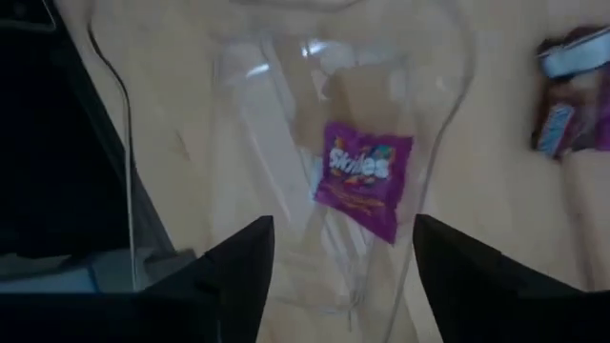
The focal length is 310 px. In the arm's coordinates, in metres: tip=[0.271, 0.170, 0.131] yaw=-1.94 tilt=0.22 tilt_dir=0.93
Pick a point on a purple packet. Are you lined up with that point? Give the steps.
Purple packet: pixel (360, 186)
Where the gripper would land: (359, 147)
Gap right in the image: about 0.003 m
Gap up in the image: about -0.029 m
Image right, in the arm's axes = (cos(yaw), sin(yaw)) = (cos(-1.94), sin(-1.94)) = (-0.361, -0.933)
Image up, in the arm's axes = (-sin(yaw), cos(yaw)) = (0.933, -0.361)
Move = gap right * image right + gap up * image up = 0.003 * (-0.361, -0.933) + (-0.029) * (0.933, -0.361) = (-0.028, 0.008) m
Target = tip + move = (0.271, 0.170) + (-0.028, 0.008) = (0.243, 0.178) m
Length of the move = sqrt((-0.028)^2 + 0.008^2) = 0.029 m
Lined up (within 0.02 m)? 0.029 >= 0.02, so no
